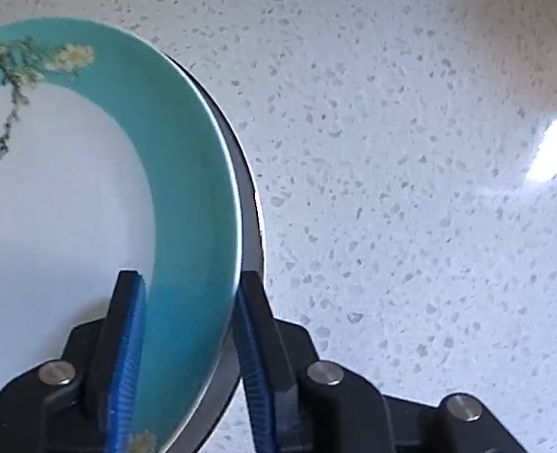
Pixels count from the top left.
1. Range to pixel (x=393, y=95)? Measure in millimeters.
156mm
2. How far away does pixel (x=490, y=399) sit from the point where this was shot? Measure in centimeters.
12.8cm
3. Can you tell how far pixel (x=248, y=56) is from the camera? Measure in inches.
6.4in
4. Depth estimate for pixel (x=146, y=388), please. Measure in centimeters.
12.4cm
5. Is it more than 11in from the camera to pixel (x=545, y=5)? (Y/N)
N
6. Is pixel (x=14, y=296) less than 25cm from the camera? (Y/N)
Y
